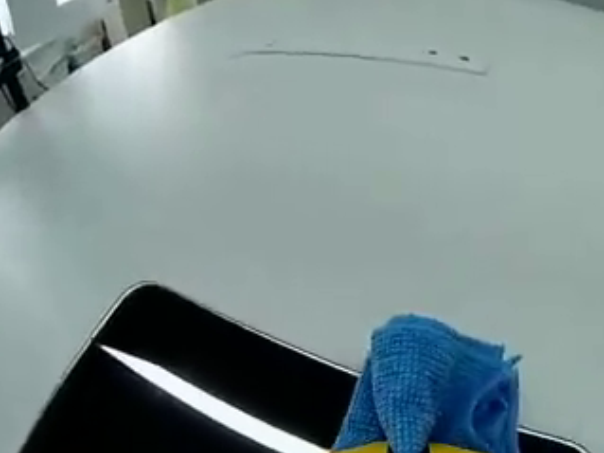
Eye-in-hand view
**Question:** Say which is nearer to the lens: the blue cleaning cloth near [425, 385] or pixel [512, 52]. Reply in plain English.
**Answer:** Depth-wise, of the blue cleaning cloth near [425, 385] and pixel [512, 52], the nearer is the blue cleaning cloth near [425, 385].

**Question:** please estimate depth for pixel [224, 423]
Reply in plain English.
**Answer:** Along the camera's viewing axis, pixel [224, 423] is 136 mm out.

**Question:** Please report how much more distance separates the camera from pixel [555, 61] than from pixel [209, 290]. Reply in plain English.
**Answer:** Compared with pixel [209, 290], pixel [555, 61] is farther from the lens by 167 mm.

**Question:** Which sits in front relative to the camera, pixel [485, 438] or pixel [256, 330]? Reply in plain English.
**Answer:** Looking at pixel [485, 438] and pixel [256, 330], what sits nearer the lens is pixel [485, 438].

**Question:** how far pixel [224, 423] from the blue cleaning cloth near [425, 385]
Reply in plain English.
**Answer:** Measured in 3D, the distance from pixel [224, 423] to the blue cleaning cloth near [425, 385] is 80 mm.

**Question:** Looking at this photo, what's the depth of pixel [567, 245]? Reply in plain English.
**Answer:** The camera's distance to pixel [567, 245] comes out to 169 mm.

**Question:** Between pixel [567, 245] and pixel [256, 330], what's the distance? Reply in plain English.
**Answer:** Straight-line distance, pixel [567, 245] to pixel [256, 330]: 158 mm.

